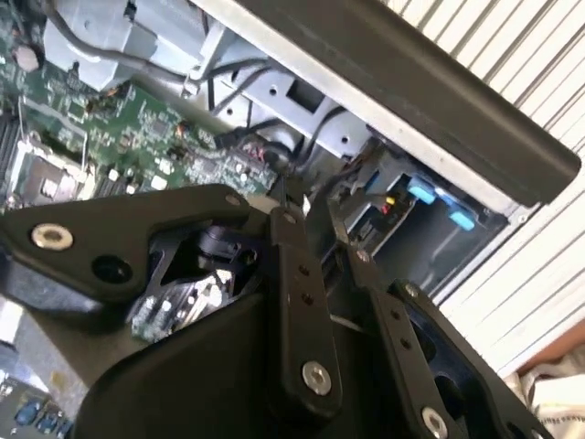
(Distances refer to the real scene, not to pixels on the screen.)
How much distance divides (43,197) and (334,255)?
373mm

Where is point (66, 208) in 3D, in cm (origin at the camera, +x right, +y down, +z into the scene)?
(-4.6, -0.2, 7.3)

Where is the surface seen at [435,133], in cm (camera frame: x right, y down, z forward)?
(7.4, -4.4, 18.6)

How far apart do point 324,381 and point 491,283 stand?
428 mm

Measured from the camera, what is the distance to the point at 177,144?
13.67 inches

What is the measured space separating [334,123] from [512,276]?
31.0 cm

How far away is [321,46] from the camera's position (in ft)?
0.561

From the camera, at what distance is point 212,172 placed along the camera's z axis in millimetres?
357

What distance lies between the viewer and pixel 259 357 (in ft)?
0.233

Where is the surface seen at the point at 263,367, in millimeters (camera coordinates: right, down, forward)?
(-5, 29, 70)

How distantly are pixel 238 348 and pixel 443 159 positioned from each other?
0.533ft

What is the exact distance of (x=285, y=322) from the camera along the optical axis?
73 mm

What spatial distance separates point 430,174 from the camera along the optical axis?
0.214 meters

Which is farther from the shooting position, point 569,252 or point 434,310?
point 569,252

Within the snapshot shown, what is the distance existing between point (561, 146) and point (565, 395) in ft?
1.809

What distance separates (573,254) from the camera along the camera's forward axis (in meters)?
0.400

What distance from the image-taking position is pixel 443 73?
17.6cm

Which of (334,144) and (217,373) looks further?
(334,144)

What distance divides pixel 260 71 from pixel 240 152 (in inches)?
4.37

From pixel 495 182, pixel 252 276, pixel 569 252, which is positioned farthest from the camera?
pixel 569 252

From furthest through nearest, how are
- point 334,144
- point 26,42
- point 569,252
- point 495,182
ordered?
1. point 569,252
2. point 26,42
3. point 334,144
4. point 495,182

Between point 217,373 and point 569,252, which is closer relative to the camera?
point 217,373

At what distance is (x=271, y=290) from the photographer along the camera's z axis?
8.6 cm
